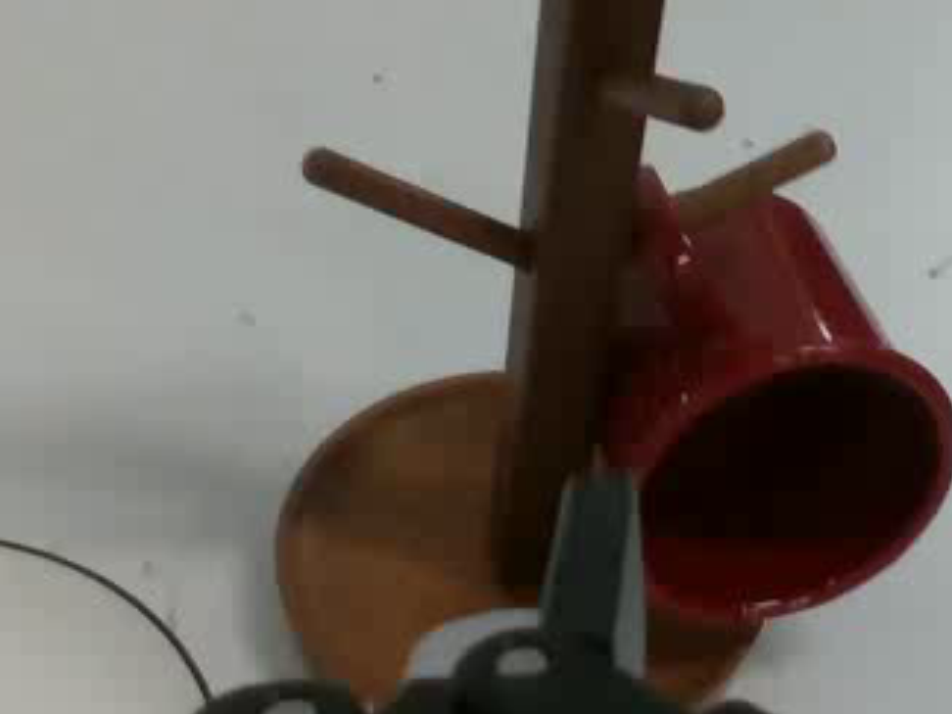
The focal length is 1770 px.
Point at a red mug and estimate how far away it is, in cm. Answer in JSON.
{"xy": [788, 448], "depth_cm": 53.6}
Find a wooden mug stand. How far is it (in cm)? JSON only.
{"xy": [421, 506], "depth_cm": 53.7}
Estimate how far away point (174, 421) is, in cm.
56.8
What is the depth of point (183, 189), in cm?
65.1
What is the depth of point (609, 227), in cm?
43.4
